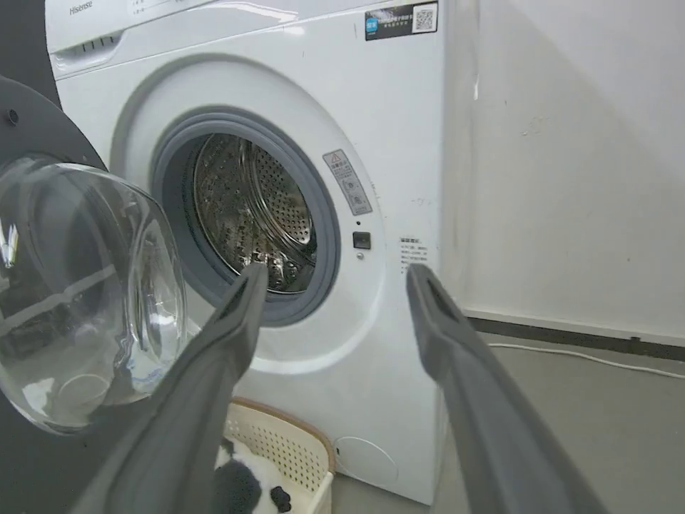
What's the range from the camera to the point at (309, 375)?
55.7 centimeters

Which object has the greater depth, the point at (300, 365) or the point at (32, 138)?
The point at (300, 365)

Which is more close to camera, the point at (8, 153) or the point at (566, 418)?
The point at (8, 153)

